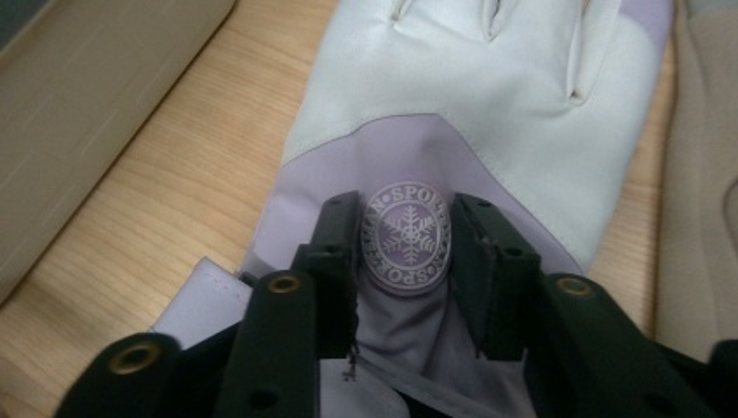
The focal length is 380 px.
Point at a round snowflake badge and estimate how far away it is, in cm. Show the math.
Location: (406, 225)
Edge pixels: (406, 182), (406, 295)
Span in pixels = 295 − 182 = 113 px
Actual span ≈ 3.3 cm
Distance = focal length × actual span / span in pixels = 380 × 3.3 / 113 = 11.1 cm
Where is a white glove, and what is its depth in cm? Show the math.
Location: (477, 98)
Edge pixels: (302, 110), (609, 218)
Span in pixels = √((609 − 302)² + (218 − 110)²) = 325 px
Actual span ≈ 12.4 cm
Distance = focal length × actual span / span in pixels = 380 × 12.4 / 325 = 14.5 cm
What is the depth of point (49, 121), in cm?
16.5
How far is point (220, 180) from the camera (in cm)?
19.1
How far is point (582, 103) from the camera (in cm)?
14.3
